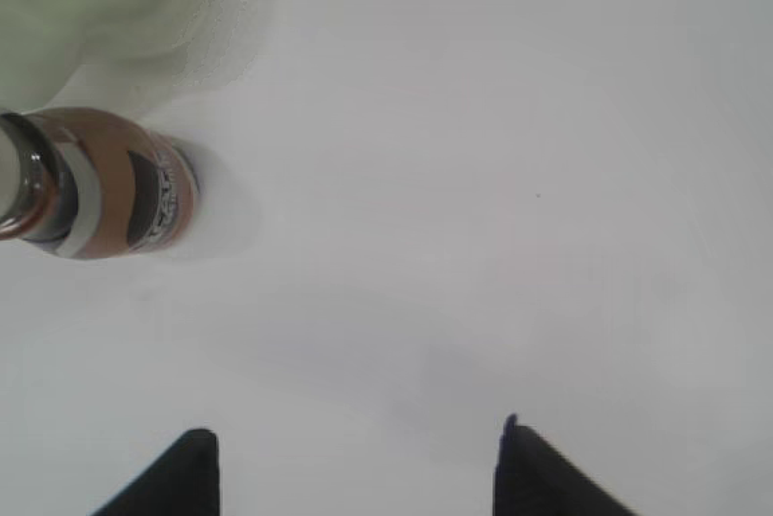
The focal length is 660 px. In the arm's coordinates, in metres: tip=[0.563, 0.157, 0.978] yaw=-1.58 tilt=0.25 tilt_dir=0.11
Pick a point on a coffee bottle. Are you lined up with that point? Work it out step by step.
Coffee bottle: pixel (77, 188)
Where the gripper would land: (362, 314)
Gap right in the image ≈ -0.092 m
Gap up in the image ≈ 0.055 m
Image right, in the arm's axes = (cos(yaw), sin(yaw)) = (cos(-1.58), sin(-1.58)) = (-0.009, -1.000)
Image up, in the arm's axes = (-sin(yaw), cos(yaw)) = (1.000, -0.009)
Move = gap right × image right + gap up × image up = -0.092 × (-0.009, -1.000) + 0.055 × (1.000, -0.009) = (0.056, 0.092) m
Goal = tip + move = (0.563, 0.157) + (0.056, 0.092) = (0.619, 0.249) m
Distance to move = √(0.056² + 0.092²) = 0.108 m
Lined up (within 0.02 m)? 0.108 ≥ 0.02, so no
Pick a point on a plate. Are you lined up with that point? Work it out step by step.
Plate: pixel (50, 40)
Where the gripper would land: (362, 314)
Gap right in the image ≈ -0.148 m
Gap up in the image ≈ 0.129 m
Image right, in the arm's axes = (cos(yaw), sin(yaw)) = (cos(-1.58), sin(-1.58)) = (-0.009, -1.000)
Image up, in the arm's axes = (-sin(yaw), cos(yaw)) = (1.000, -0.009)
Move = gap right × image right + gap up × image up = -0.148 × (-0.009, -1.000) + 0.129 × (1.000, -0.009) = (0.130, 0.147) m
Goal = tip + move = (0.563, 0.157) + (0.130, 0.147) = (0.693, 0.304) m
Distance to move = √(0.130² + 0.147²) = 0.196 m
Lined up (within 0.02 m)? 0.196 ≥ 0.02, so no
